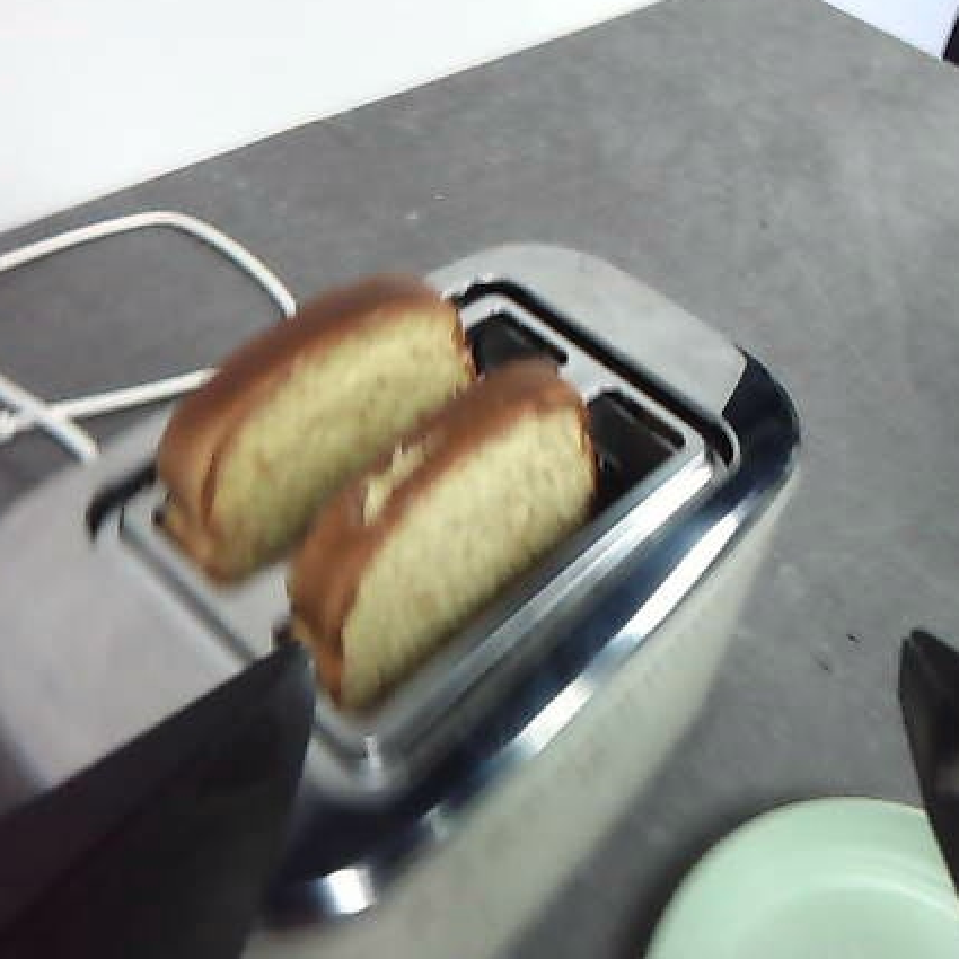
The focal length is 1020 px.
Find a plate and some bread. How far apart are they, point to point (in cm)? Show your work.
Plate: at (831, 878), depth ≈ 41.9 cm
Bread: at (326, 389), depth ≈ 29.1 cm
Offset in the image plane ≈ 26.0 cm
Depth offset = 41.9 − 29.1 = 12.8 cm
Distance = √(offset in the image plane² + depth offset²) = √(26.0² + 12.8²) = 29.0 cm
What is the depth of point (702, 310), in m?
0.689
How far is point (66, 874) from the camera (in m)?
0.076
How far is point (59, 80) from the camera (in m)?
0.614
